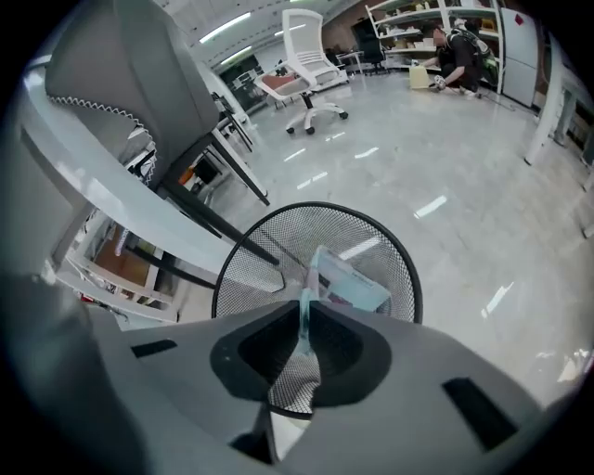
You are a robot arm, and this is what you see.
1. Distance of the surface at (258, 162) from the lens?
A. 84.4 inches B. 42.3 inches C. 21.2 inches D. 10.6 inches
B
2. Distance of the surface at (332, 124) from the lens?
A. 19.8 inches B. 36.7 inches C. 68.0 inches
B
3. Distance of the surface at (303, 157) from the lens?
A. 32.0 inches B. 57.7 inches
A
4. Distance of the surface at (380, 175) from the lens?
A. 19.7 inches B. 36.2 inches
A
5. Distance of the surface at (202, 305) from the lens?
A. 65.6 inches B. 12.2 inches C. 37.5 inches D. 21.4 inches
D
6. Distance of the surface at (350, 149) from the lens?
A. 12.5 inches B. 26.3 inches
B
